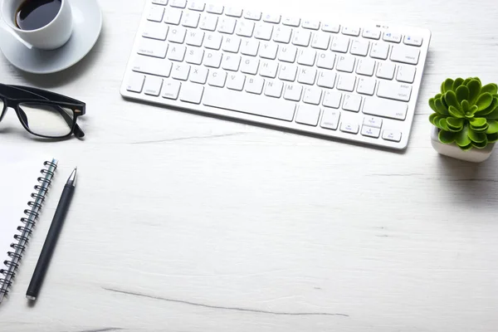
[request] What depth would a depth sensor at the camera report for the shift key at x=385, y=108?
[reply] 926 millimetres
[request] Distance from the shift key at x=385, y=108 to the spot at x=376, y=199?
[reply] 91 millimetres
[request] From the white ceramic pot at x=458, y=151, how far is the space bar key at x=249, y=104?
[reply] 210 millimetres
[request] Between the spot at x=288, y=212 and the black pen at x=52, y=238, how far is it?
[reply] 233 millimetres
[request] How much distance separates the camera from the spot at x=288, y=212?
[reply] 920 millimetres
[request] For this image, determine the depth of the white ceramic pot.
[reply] 897 millimetres
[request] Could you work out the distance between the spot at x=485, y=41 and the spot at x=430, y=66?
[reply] 62 millimetres
